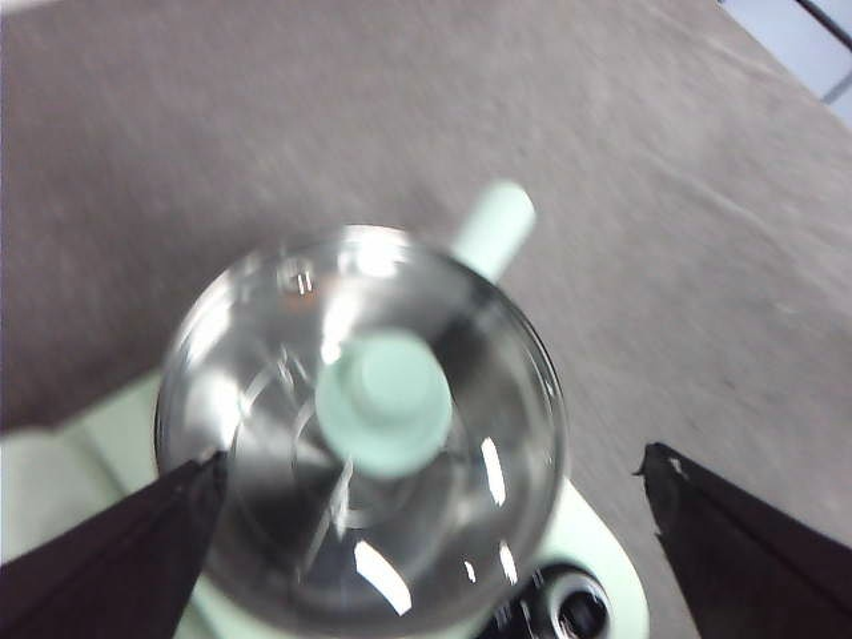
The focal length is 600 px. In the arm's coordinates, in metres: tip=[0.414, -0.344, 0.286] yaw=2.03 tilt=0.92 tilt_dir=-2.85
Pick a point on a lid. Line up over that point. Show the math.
Lid: at (377, 392)
Going straight down, the gripper lands at: (370, 562)
Offset right in the image ≈ -0.007 m
Offset up in the image ≈ 0.042 m
Image right, in the arm's axes = (cos(yaw), sin(yaw)) = (cos(2.03), sin(2.03)) = (-0.443, 0.896)
Image up, in the arm's axes = (-sin(yaw), cos(yaw)) = (-0.896, -0.443)
Move = offset right × image right + offset up × image up = -0.007 × (-0.443, 0.896) + 0.042 × (-0.896, -0.443) = (-0.035, -0.025) m
New position = tip + move = (0.414, -0.344) + (-0.035, -0.025) = (0.379, -0.369) m
Length of the move = √((-0.035)² + (-0.025)²) = 0.043 m
Lined up to begin with (within 0.02 m)? 0.043 ≥ 0.02, so no
